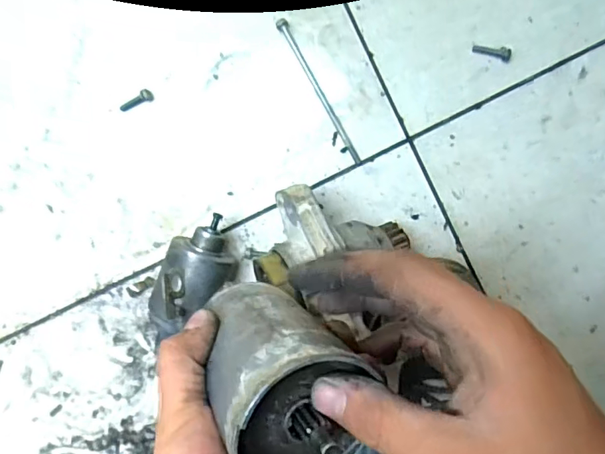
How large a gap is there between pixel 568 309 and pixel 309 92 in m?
0.266

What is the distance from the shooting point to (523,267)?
1.326ft

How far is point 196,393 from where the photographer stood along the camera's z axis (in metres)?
0.218

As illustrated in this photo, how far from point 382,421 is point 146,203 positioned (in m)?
0.310

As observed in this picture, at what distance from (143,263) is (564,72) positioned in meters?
0.364

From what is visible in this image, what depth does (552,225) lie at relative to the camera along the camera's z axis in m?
0.396

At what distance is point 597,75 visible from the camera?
38.0 centimetres

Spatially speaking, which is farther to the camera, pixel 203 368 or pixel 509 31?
pixel 509 31

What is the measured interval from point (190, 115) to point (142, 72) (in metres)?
0.052

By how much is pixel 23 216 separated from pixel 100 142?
96 mm

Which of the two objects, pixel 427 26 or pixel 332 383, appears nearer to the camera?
pixel 332 383

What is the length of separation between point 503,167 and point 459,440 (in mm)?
273

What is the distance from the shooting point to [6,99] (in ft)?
1.431

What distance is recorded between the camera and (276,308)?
0.235 metres

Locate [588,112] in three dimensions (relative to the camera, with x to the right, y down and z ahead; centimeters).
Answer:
(21.4, -8.6, 38.5)

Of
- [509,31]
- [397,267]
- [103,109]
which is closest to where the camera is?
[397,267]

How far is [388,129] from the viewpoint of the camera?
40.3 cm

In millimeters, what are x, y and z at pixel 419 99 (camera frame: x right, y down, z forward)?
(90, -99, 397)

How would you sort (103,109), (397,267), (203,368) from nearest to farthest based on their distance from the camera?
1. (397,267)
2. (203,368)
3. (103,109)

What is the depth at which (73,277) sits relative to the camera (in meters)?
0.445

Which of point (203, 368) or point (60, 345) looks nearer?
point (203, 368)

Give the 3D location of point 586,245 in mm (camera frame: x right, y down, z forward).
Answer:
(218, 15, 395)

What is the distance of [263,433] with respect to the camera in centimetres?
19.9
